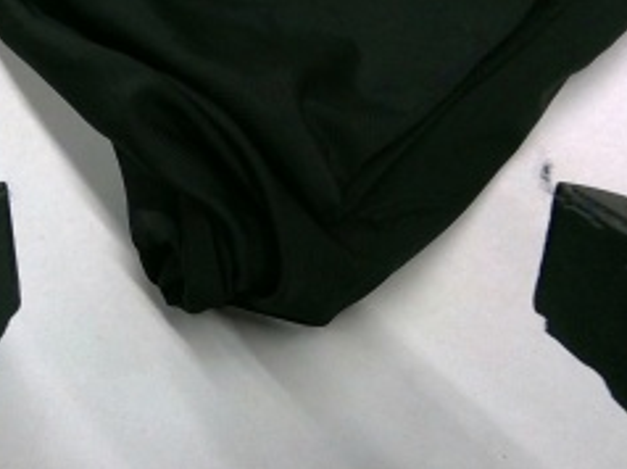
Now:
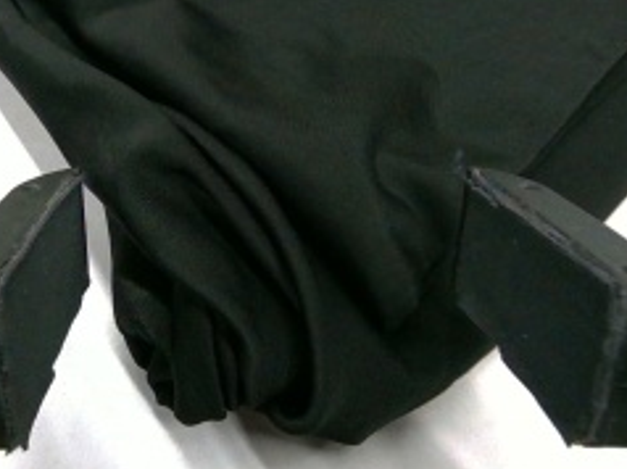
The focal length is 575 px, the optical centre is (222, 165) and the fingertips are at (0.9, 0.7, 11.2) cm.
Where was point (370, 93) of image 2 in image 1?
[303, 62]
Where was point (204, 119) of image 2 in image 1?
[182, 74]
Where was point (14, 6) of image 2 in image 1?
[24, 6]
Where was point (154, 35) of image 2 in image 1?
[134, 12]
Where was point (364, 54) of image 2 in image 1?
[299, 35]
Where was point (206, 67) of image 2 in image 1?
[178, 34]
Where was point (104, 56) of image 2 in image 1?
[97, 28]
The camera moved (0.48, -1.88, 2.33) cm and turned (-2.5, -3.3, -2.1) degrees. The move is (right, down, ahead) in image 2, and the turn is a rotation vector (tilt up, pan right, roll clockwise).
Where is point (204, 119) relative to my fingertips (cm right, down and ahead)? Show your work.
In image 1: (182, 74)
Lens distortion: small
With the camera's turn undone = (182, 74) rotated by (2.5, 3.3, 2.1) degrees = (219, 48)
Shift in y = 48 - 119 = -71 px
Pixels from centre = 48 - 165 = -117 px
Depth = (focal length * move down - pixels from centre * move ahead) / shift = (575 * (-1.88) - (-117) * 2.33) / (-71) = (-1081 - (-272.61)) / (-71) = -808.39 / (-71) = 11.4 cm
Right of the camera = (x - centre x) * depth / focal length = (204 - 222) * 11.4 / 575 = -0.4 cm
Down from the camera = (y - centre y) * depth / focal length = (119 - 165) * 11.4 / 575 = -0.9 cm
Offset = (right, down, depth) - fingertips = (-0.4, -0.9, 11.4) - (0.9, 0.7, 11.2) = (-1.3, -1.6, 0.2) cm
Would the fingertips close on that exact spot? maybe
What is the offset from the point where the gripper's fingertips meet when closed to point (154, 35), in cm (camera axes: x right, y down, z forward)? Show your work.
In image 1: (134, 12)
Lens distortion: small
With the camera's turn undone = (134, 12) rotated by (2.5, 3.3, 2.1) degrees = (173, -17)
Shift in y = -17 - 35 = -52 px
Pixels from centre = -17 - 165 = -182 px
Depth = (focal length * move down - pixels from centre * move ahead) / shift = (575 * (-1.88) - (-182) * 2.33) / (-52) = (-1081 - (-424.06)) / (-52) = -656.94 / (-52) = 12.6 cm
Right of the camera = (x - centre x) * depth / focal length = (154 - 222) * 12.6 / 575 = -1.5 cm
Down from the camera = (y - centre y) * depth / focal length = (35 - 165) * 12.6 / 575 = -2.8 cm
Offset = (right, down, depth) - fingertips = (-1.5, -2.8, 12.6) - (0.9, 0.7, 11.2) = (-2.4, -3.5, 1.4) cm
Would the fingertips close on that exact spot? no
